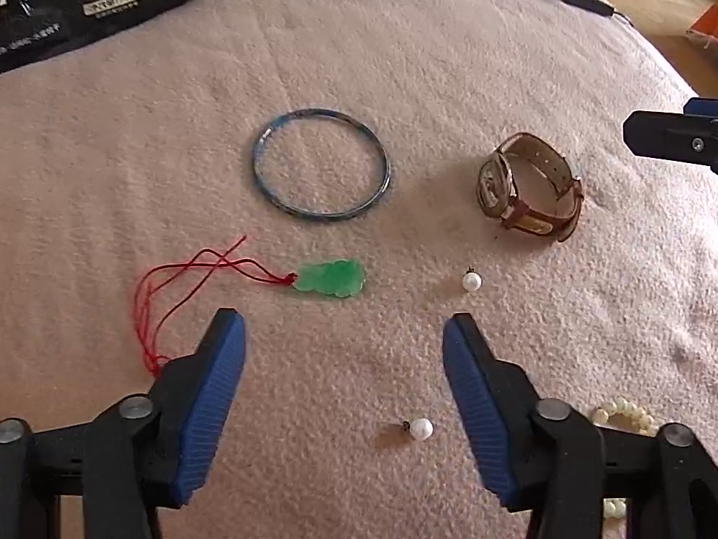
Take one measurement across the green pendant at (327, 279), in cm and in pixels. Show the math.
Actual span ≈ 3.0 cm
Endpoints: (295, 279), (365, 279)
Span in pixels = 365 − 295 = 70 px
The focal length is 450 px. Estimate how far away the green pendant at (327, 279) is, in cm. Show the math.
Depth = focal length × actual span / span in pixels = 450 × 3.0 / 70 = 19.3 cm
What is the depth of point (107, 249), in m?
0.184
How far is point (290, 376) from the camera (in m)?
0.166
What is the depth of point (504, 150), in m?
0.233
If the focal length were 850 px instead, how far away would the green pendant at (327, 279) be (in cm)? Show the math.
Depth = focal length × actual span / span in pixels = 850 × 3.0 / 70 = 36.4 cm
